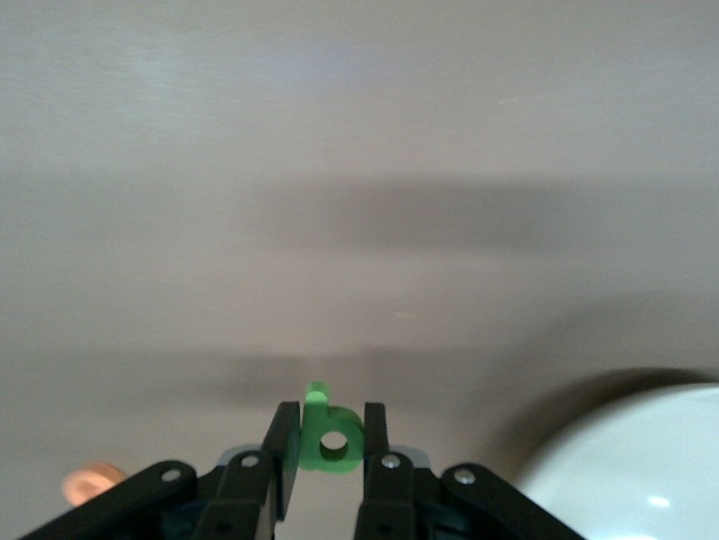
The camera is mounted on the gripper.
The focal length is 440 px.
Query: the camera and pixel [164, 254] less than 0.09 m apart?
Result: No
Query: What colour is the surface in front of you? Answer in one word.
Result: Grey
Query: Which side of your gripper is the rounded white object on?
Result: The right side
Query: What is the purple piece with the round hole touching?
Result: The piece with the round hole is green, not purple, and it's between the black gripper fingers.
